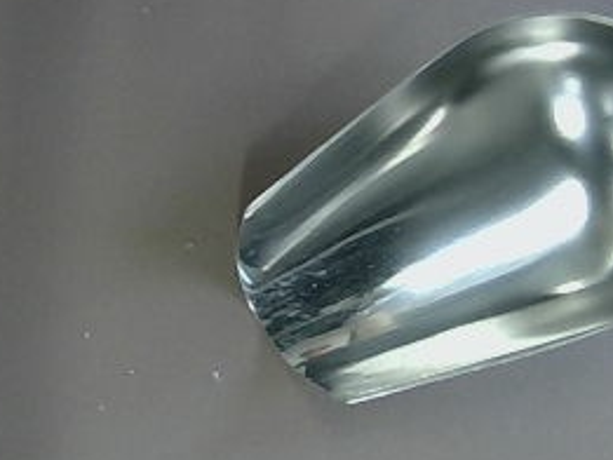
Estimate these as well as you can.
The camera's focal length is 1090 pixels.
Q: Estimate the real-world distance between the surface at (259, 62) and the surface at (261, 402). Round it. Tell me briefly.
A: Around 11 centimetres.
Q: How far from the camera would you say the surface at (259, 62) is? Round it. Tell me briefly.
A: About 35 centimetres.
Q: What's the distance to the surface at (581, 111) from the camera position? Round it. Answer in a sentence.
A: The surface at (581, 111) sits about 33 centimetres away.
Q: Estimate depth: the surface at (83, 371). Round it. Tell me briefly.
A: Roughly 35 centimetres from the viewpoint.
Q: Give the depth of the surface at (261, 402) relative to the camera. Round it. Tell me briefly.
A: 36 centimetres, roughly.
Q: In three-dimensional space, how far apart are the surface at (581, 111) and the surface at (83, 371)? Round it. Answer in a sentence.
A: My estimate is 18 centimetres.
